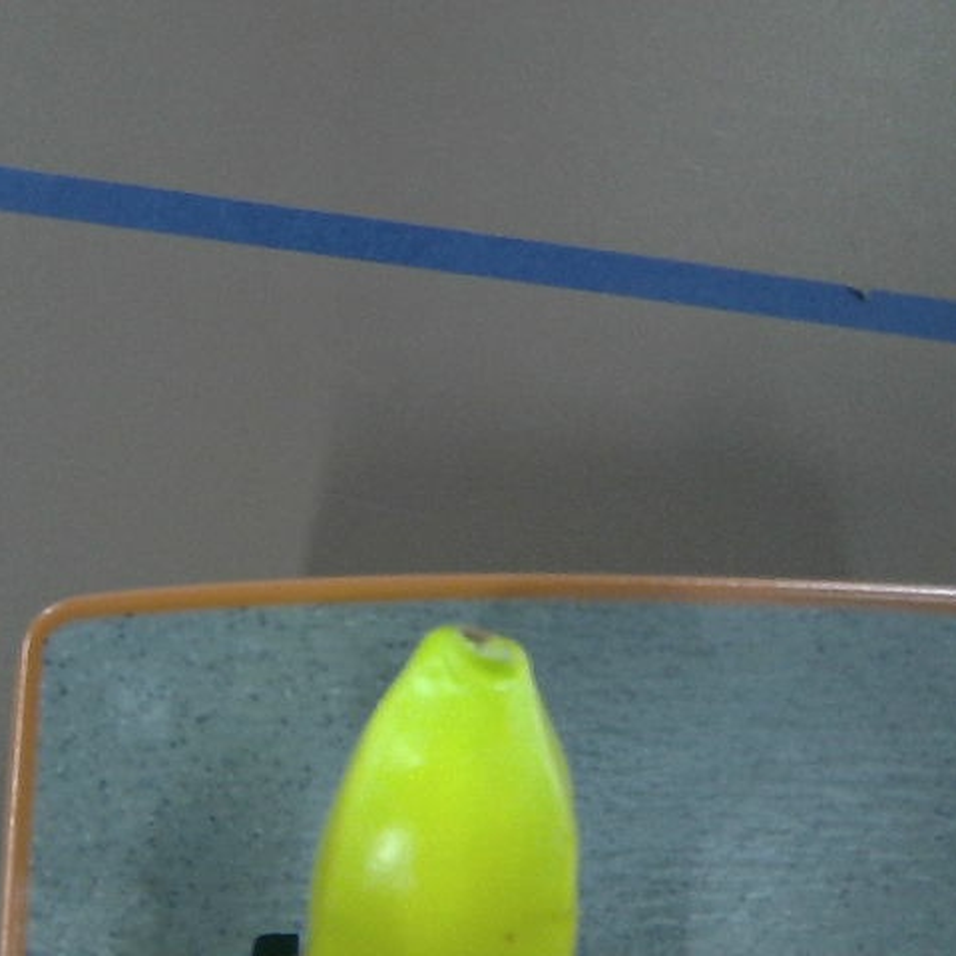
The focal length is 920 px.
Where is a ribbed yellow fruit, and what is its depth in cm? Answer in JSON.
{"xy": [449, 851], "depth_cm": 12.4}
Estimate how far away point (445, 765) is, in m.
0.127
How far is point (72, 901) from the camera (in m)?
0.148
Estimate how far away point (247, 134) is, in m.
0.216
